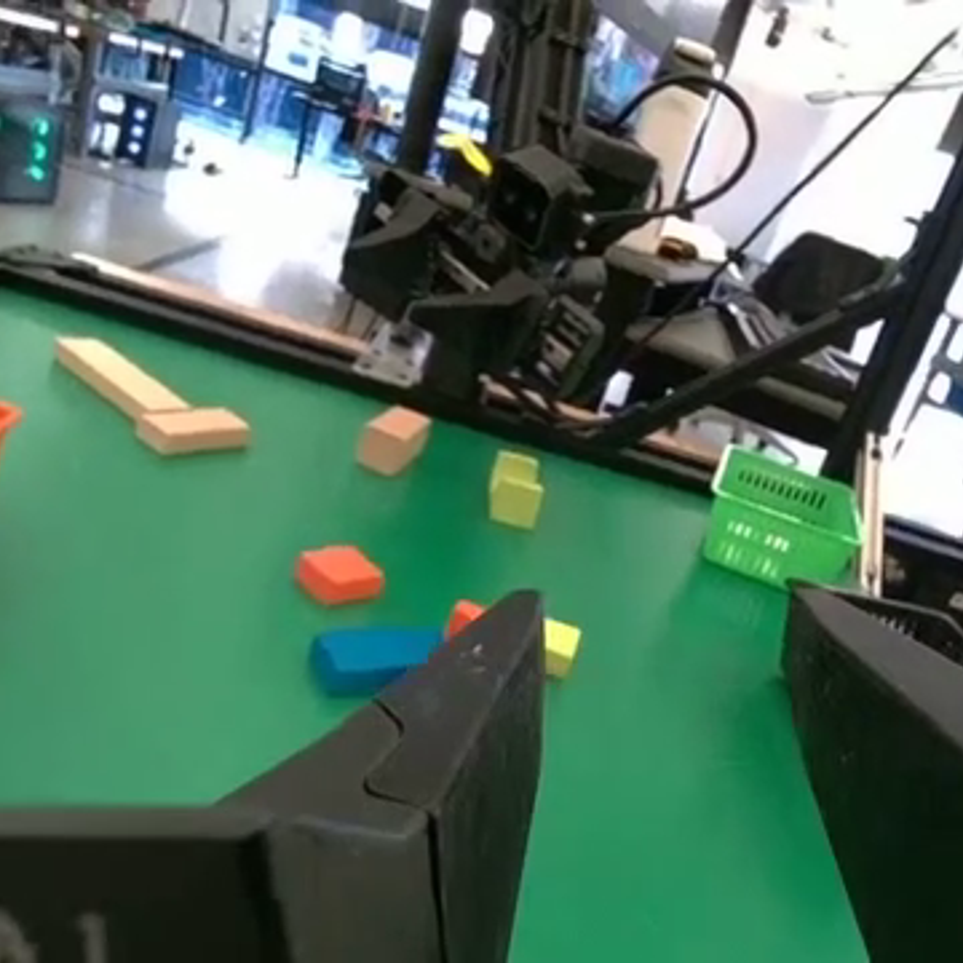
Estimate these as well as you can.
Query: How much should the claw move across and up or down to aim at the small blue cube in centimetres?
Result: Move 10.8 centimetres to the left and 14.0 centimetres down to align with the small blue cube.
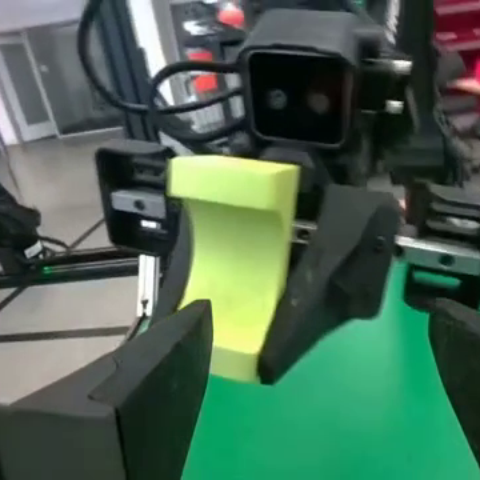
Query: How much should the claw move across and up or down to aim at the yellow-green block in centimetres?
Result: Move 2.2 centimetres to the left and 2.9 centimetres up to align with the yellow-green block.
